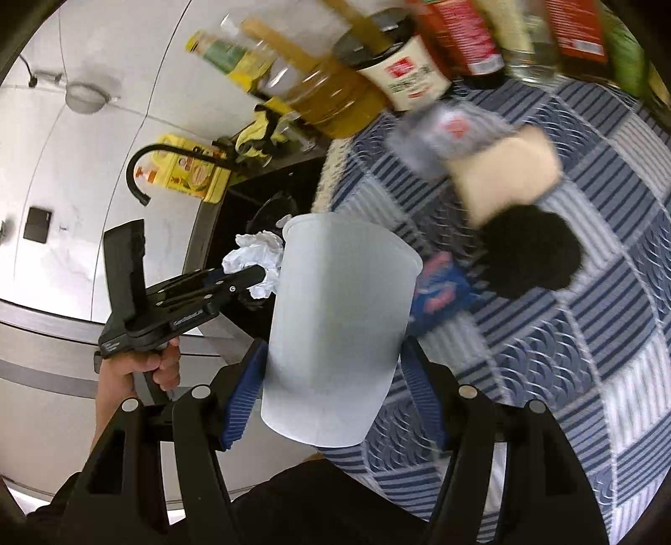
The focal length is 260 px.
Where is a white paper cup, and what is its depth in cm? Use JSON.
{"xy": [348, 277], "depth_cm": 9.6}
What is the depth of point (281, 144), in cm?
45.4
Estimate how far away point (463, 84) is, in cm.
20.8
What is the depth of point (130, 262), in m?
0.15
